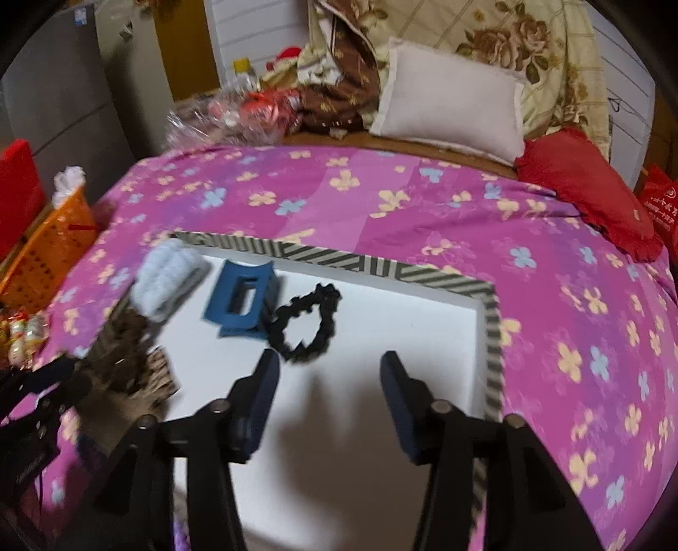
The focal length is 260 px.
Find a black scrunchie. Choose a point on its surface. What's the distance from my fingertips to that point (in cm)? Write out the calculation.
Where the fingertips would meet: at (329, 361), depth ≈ 12.9 cm
Black scrunchie: at (326, 297), depth ≈ 21.0 cm
Ahead = object depth − fingertip depth = 21.0 − 12.9 = 8.1 cm
Right of the fingertips ≈ -0.2 cm
Down from the fingertips ≈ -3.1 cm
Distance = √(ahead² + right² + down²) = √(8.1² + (-0.2)² + (-3.1)²) = 8.7 cm
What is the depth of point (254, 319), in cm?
18.5
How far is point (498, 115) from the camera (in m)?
0.432
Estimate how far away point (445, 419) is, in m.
0.067
